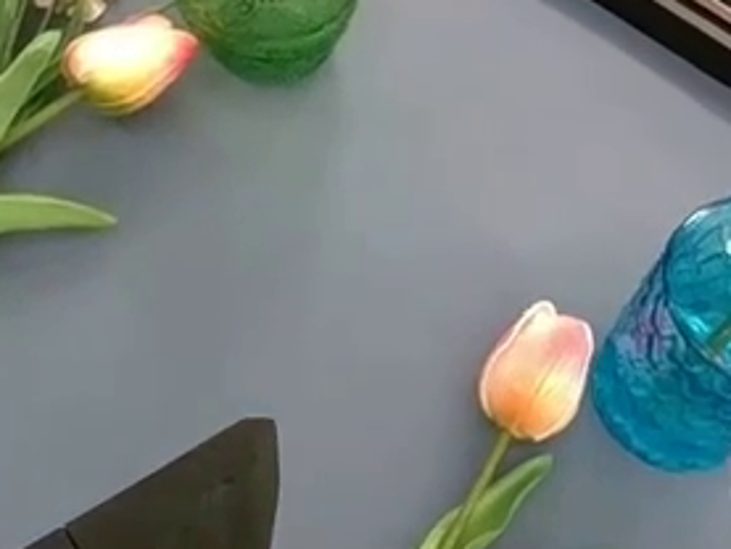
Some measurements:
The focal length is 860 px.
Operator: Would the left arm have the shorter reach to the blue vase, if arms stood at the photo's left and right edges?
Robot: no
Operator: With pixel x increasing to the right, is the blue vase's x-coordinate minus the image centre's x positive or negative?
Robot: positive
